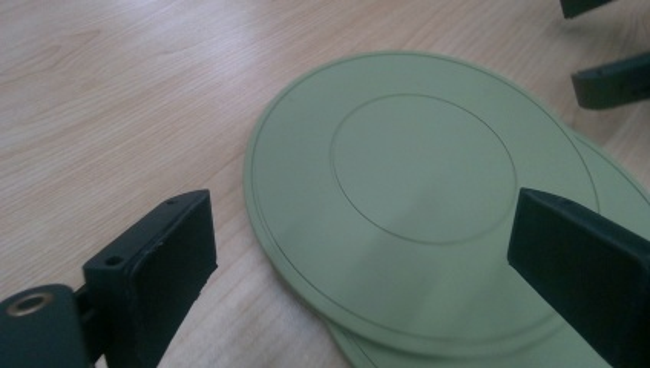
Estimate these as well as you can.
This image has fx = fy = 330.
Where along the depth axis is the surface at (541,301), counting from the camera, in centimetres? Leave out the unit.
12.2

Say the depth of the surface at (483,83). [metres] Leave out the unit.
0.188

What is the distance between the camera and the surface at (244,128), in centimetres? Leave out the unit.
17.9

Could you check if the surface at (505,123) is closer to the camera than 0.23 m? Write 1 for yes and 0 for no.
1

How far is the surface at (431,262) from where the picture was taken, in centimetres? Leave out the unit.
13.0

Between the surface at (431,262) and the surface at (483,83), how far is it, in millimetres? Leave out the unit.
116

